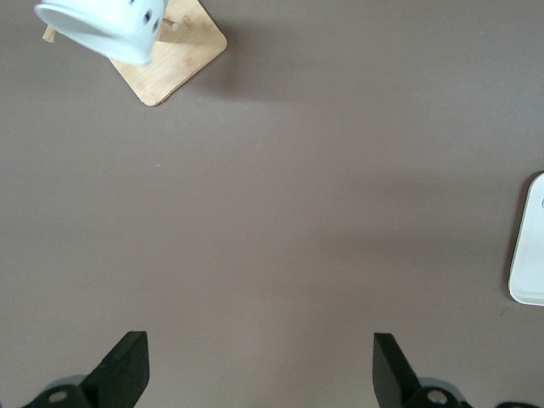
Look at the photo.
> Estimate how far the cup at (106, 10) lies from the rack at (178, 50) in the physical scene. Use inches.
approximately 11.3 in
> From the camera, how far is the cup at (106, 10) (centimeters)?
approximately 30.5 cm
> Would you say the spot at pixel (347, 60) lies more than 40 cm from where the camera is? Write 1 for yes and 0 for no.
1
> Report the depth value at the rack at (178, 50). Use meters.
approximately 0.581 m
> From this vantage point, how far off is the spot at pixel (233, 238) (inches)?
approximately 25.1 in
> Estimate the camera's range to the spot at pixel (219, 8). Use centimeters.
approximately 57.5 cm
